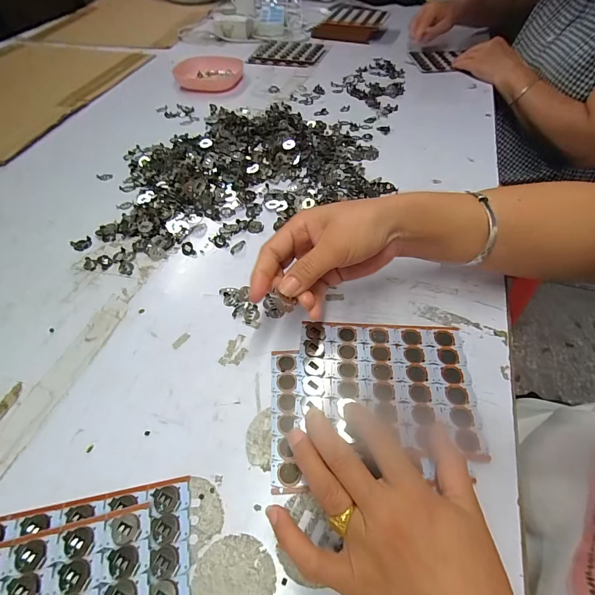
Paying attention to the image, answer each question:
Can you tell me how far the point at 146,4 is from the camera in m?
1.215

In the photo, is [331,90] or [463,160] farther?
[331,90]

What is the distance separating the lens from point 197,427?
0.925 feet

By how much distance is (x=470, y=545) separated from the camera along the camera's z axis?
0.643 feet

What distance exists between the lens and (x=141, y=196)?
0.475m

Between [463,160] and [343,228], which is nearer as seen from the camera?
[343,228]

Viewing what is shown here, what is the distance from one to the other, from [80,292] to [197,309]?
0.462ft

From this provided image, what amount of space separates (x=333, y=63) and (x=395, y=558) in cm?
90.0

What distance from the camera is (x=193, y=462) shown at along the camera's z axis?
265mm

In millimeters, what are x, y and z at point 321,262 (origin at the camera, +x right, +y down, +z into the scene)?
(19, -28, 270)

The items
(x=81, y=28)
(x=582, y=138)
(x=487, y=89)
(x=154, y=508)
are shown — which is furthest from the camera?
(x=81, y=28)

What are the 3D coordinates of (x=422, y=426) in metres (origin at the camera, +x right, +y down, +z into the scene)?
(0.101, 0.104, 0.272)

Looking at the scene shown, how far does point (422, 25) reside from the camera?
0.770 m

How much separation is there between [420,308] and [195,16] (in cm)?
133.3

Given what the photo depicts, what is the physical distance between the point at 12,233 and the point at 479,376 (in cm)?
57.5

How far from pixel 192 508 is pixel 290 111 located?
642 millimetres

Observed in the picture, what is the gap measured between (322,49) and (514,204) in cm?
75.0

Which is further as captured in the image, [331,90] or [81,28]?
[81,28]

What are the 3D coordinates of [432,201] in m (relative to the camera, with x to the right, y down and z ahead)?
(0.118, -0.084, 0.296)

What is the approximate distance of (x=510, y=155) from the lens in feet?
2.396

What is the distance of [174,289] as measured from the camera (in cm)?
37.3

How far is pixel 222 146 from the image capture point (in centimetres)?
51.7

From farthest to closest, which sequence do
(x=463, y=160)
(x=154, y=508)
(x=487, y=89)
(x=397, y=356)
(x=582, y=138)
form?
(x=487, y=89) → (x=582, y=138) → (x=463, y=160) → (x=397, y=356) → (x=154, y=508)
